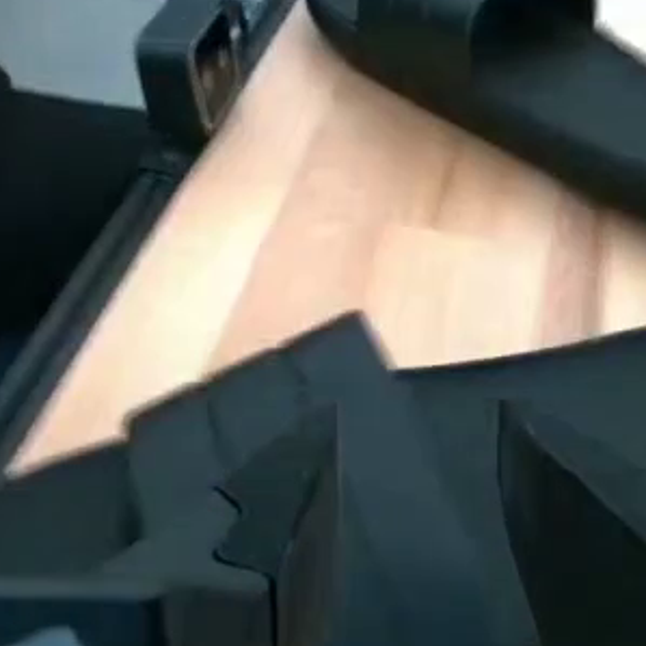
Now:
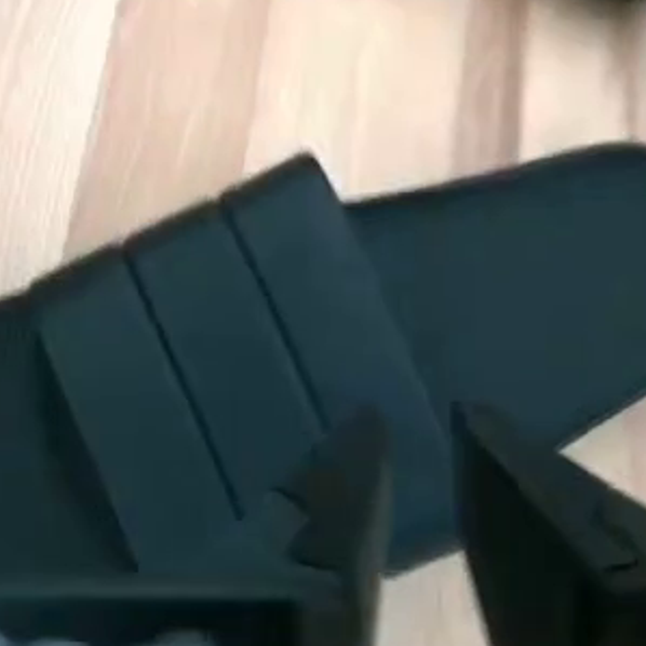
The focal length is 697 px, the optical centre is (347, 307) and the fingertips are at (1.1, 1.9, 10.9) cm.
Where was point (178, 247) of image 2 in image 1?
[244, 383]
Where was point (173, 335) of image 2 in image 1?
[232, 455]
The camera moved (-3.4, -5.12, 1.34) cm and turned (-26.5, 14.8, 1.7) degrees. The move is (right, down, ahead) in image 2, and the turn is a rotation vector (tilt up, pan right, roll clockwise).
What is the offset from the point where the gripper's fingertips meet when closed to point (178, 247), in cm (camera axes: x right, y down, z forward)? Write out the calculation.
Same point in image 1: (244, 383)
Lens distortion: small
Without the rotation = (244, 383) rotated by (26.5, -14.8, -1.7) degrees = (29, 47)
Disparity in y = 47 - 247 = -200 px
Pixels from centre = 47 - 307 = -260 px
Depth = (focal length * move down - pixels from centre * move ahead) / disparity = (697 * (-5.12) - (-260) * 1.34) / (-200) = (-3568.64 - (-348.4)) / (-200) = -3220.24 / (-200) = 16.1 cm
Right of the camera = (x - centre x) * depth / focal length = (178 - 347) * 16.1 / 697 = -3.9 cm
Down from the camera = (y - centre y) * depth / focal length = (247 - 307) * 16.1 / 697 = -1.4 cm
From the fingertips = (right, down, depth) - fingertips = (-3.9, -1.4, 16.1) - (1.1, 1.9, 10.9) = (-5.0, -3.3, 5.2) cm
Is that point where the fingertips would close? no
